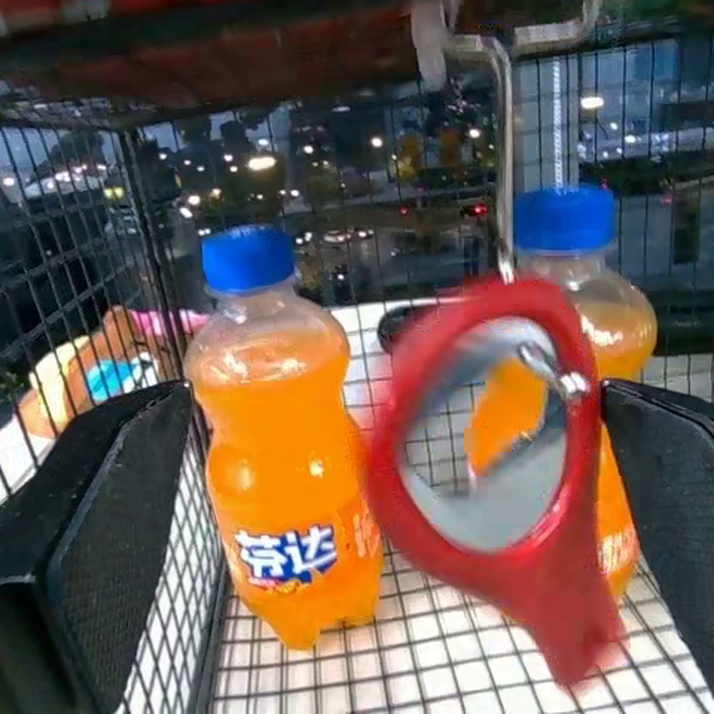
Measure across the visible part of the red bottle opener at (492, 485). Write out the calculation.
Actual span ≈ 4.0 cm
Edges: (368, 498), (596, 476)
Apparent span = √((596 − 368)² + (498 − 476)²) = 229 px
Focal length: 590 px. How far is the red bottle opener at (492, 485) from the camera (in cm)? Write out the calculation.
Distance from the camera = focal length × actual span ÷ apparent span = 590 × 4.0 ÷ 229 = 10.3 cm
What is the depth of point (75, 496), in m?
0.066
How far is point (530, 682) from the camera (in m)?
0.220
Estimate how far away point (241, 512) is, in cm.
22.1
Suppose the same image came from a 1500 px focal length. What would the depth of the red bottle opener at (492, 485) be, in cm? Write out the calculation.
Distance from the camera = focal length × actual span ÷ apparent span = 1500 × 4.0 ÷ 229 = 26.2 cm
